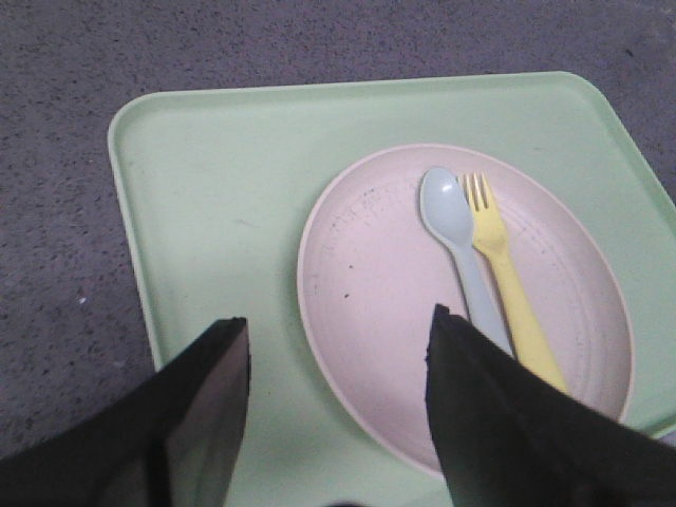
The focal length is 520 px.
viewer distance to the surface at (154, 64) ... 0.324 m.
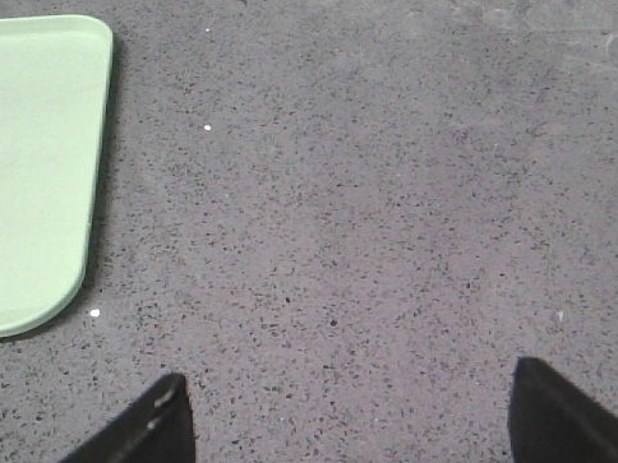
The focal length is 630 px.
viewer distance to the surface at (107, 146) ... 0.401 m.
